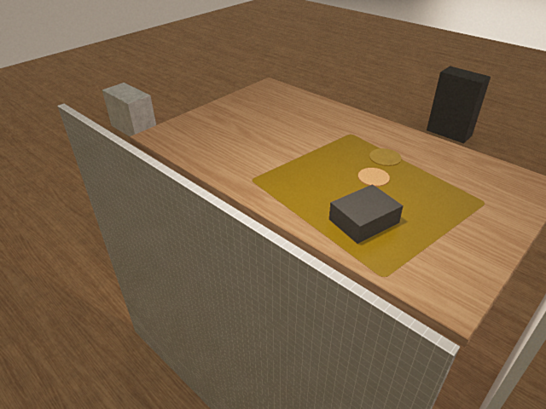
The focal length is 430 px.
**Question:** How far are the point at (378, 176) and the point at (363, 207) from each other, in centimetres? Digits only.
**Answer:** 22.9

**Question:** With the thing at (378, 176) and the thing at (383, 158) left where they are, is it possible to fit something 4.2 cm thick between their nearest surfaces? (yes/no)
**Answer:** No

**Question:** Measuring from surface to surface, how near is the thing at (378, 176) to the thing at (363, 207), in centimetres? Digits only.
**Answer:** 7.0

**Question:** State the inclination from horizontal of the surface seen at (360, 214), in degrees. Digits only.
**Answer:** 0

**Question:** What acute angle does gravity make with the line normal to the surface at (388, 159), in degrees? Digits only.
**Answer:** 0

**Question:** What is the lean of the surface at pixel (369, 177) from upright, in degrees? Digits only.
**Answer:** 90

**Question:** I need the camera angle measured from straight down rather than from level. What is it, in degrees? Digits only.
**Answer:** 52

